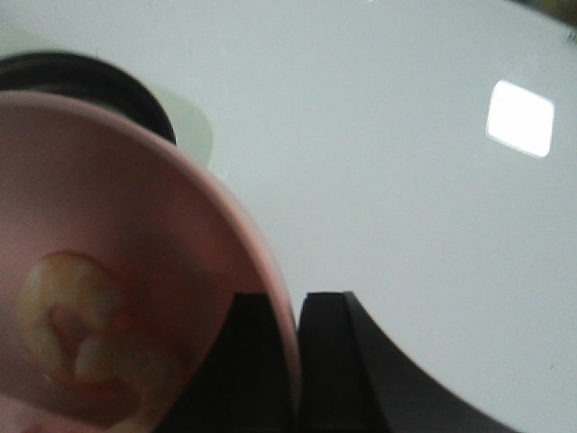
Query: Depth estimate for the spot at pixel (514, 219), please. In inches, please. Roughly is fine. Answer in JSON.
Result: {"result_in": 18}
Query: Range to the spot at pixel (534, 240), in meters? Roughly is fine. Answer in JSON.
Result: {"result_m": 0.45}
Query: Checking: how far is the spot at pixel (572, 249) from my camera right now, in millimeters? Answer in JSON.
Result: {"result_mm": 460}
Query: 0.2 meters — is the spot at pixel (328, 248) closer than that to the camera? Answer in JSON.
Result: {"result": false}
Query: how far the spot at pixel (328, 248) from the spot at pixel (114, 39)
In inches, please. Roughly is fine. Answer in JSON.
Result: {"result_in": 11}
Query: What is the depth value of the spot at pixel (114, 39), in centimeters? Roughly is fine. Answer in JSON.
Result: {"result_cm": 43}
